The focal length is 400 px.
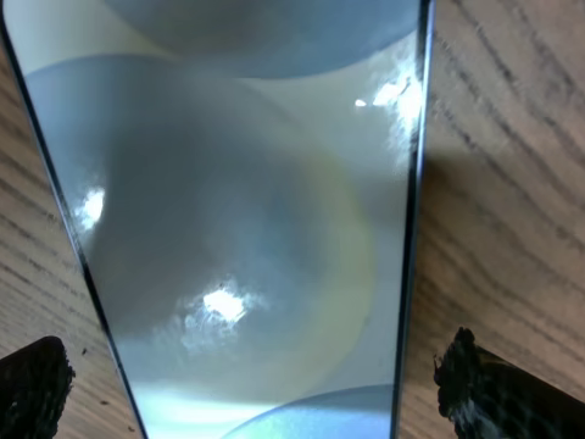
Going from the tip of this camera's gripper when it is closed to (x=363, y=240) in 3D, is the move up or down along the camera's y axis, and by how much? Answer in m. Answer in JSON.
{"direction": "up", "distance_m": 0.029}

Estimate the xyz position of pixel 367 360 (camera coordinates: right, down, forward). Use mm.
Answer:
(18, 35, 100)

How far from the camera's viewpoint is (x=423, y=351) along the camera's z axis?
0.111 m

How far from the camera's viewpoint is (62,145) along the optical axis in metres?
0.076

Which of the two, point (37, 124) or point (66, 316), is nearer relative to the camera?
point (37, 124)

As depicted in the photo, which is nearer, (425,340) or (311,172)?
(311,172)

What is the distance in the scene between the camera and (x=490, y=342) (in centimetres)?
11.0

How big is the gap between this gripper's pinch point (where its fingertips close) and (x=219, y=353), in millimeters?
11

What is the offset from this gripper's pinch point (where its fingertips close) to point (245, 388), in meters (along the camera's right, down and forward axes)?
(-0.004, 0.011, 0.010)

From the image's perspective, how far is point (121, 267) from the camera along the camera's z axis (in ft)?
0.290

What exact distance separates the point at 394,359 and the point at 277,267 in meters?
0.039

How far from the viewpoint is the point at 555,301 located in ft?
0.341

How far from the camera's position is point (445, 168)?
8.8cm

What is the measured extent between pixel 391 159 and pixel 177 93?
0.043 m

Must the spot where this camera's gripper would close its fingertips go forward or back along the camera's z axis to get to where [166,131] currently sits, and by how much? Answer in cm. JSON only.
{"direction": "back", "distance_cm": 2.0}

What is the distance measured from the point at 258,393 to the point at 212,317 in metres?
0.027

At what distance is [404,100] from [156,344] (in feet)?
0.265

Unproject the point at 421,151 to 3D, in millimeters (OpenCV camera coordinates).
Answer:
(26, -14, 83)

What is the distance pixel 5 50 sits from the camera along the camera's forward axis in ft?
0.239

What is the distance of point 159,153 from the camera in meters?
0.077

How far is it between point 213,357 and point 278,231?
0.132ft

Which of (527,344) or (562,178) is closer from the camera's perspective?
(562,178)

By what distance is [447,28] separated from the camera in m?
0.076

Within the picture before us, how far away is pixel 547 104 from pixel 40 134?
4.01 inches

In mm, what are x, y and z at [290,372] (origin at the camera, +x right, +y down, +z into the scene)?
(-1, 39, 102)
